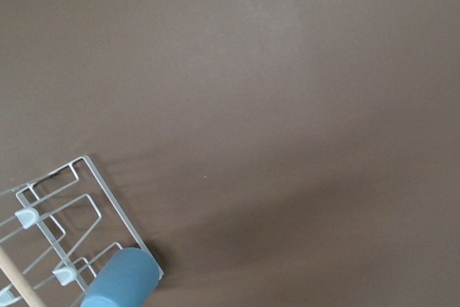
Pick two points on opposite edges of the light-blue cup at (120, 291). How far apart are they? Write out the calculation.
Physical span ≈ 6.9 cm
Edge pixels: (98, 274), (140, 306)
Span in pixels = √((140 - 98)² + (306 - 274)²) = 53 px
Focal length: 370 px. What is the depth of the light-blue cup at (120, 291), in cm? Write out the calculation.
Depth = focal length × physical span / span in pixels = 370 × 6.9 / 53 = 48.2 cm
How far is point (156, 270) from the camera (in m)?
0.545
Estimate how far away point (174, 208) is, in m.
0.560
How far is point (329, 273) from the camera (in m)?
0.578
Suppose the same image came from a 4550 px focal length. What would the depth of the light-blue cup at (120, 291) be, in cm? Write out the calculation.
Depth = focal length × physical span / span in pixels = 4550 × 6.9 / 53 = 592.4 cm
